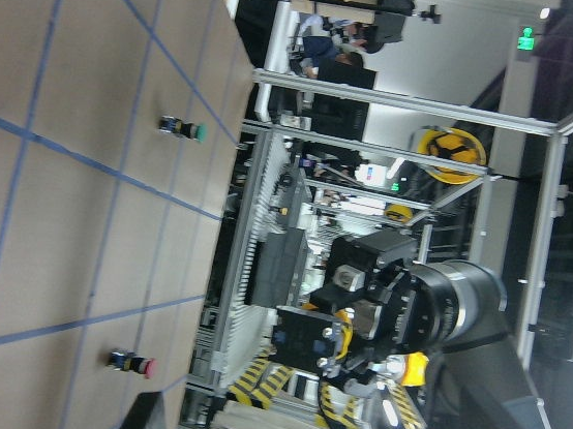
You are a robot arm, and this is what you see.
depth reading for pixel x=39, y=421 ... 60 cm
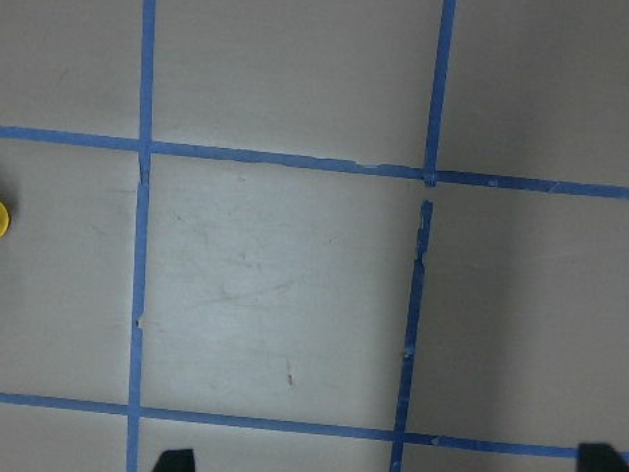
depth reading for pixel x=116, y=274 ... 55 cm
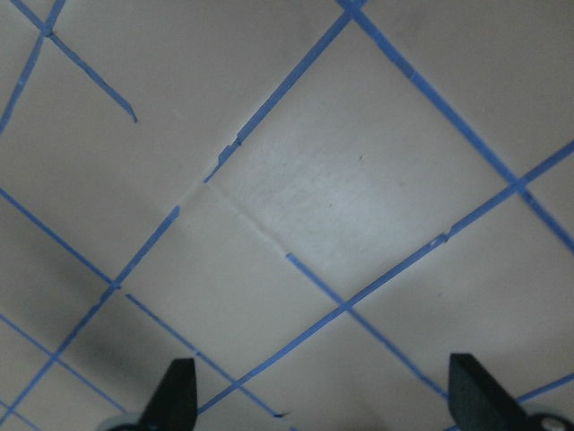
depth reading for pixel x=203, y=112 ... 46 cm
